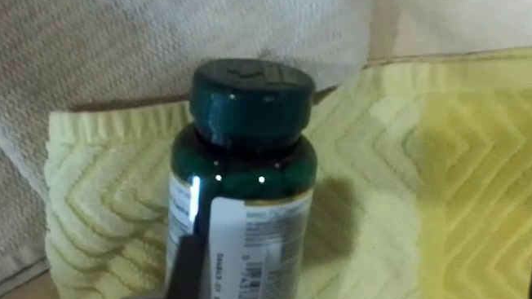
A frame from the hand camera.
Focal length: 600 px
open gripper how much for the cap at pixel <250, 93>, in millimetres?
Approx. 42 millimetres

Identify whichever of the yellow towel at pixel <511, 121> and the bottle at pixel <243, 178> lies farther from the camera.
The yellow towel

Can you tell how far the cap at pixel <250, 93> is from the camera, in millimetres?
Approx. 199 millimetres

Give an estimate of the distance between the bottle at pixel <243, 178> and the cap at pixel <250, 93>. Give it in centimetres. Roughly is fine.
Approx. 3 centimetres

